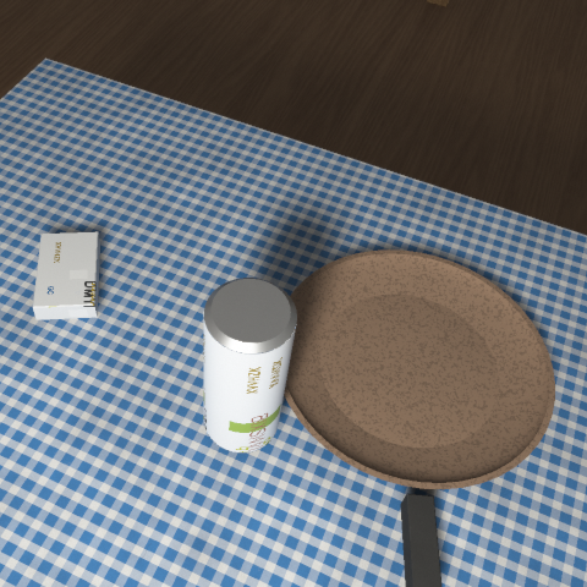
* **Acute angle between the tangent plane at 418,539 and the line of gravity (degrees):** 90
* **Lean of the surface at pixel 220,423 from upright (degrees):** 0
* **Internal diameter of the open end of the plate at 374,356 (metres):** 0.199
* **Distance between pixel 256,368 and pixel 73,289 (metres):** 0.209
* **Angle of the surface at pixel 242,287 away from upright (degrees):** 90
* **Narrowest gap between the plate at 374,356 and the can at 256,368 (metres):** 0.006
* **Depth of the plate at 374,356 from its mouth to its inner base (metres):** 0.014
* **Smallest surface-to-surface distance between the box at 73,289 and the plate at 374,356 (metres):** 0.139
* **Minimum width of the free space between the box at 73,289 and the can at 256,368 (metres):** 0.116
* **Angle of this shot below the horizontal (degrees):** 52
